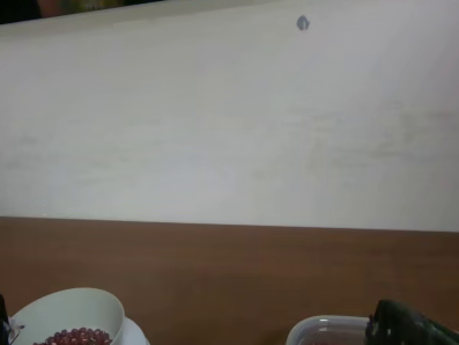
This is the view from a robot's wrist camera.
What distance along the pointing axis separates the jaws from the white bowl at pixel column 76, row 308? Reply in plain English.

Around 236 mm to go.

If the gripper were to line up with the white bowl, would it shift left or right? Reply in plain English.

Left, judging by the image.

